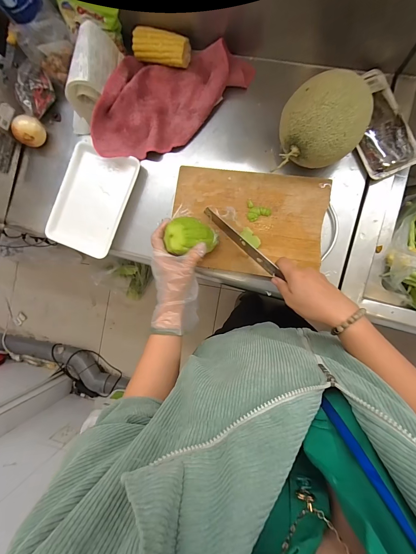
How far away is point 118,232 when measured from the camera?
1.828ft

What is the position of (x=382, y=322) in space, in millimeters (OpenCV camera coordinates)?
(333, 88, 504)

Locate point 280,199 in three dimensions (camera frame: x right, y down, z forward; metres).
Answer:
(0.140, -0.150, 0.508)

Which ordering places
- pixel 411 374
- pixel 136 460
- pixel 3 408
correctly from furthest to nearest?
pixel 3 408 > pixel 411 374 > pixel 136 460

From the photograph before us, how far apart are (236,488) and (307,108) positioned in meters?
0.48

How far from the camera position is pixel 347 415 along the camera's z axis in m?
0.24

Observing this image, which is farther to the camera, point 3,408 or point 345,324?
point 3,408

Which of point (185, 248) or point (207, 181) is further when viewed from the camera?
point (207, 181)

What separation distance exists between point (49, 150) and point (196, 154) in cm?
35.6

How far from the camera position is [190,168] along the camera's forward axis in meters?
0.54

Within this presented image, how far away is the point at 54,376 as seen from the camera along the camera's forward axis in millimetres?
1420

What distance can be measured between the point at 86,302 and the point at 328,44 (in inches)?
56.62

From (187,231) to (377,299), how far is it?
0.40 m

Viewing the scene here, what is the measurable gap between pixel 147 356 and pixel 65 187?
40.6 centimetres

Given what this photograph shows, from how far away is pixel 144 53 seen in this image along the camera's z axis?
0.53 m

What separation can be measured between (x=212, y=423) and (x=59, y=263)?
1.45 metres

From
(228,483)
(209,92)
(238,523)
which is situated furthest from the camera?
(209,92)

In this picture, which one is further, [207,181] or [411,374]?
[207,181]

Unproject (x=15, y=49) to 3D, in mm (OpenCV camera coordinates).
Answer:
(-388, -457, 532)

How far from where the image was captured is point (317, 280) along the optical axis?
38.6cm

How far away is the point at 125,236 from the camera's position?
567mm

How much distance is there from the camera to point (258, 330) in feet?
1.57

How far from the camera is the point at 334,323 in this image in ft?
1.14
